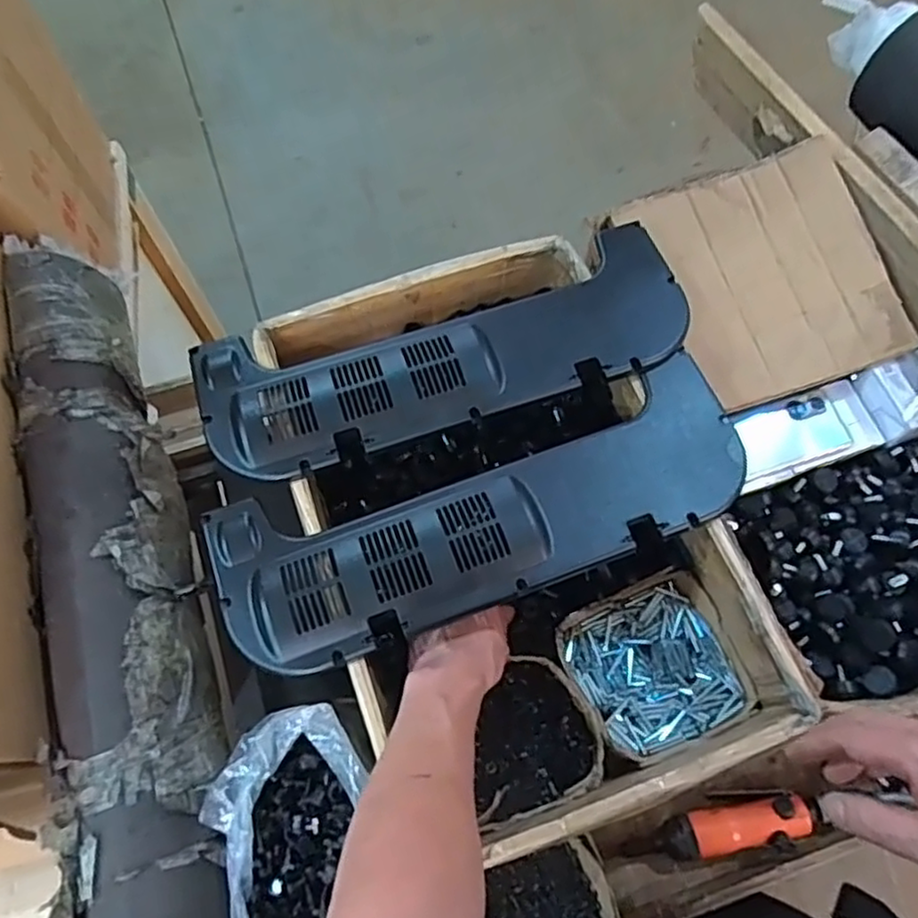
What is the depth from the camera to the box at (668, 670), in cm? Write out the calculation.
Edges: (610, 597), (694, 742)
True span across the line of sight ≈ 16.4 cm
Span in pixels = √((694 − 610)² + (742 − 597)²) = 168 px
Focal length ≈ 690 px
Distance from the camera = focal length × true span ÷ span in pixels = 690 × 16.4 ÷ 168 = 67.4 cm
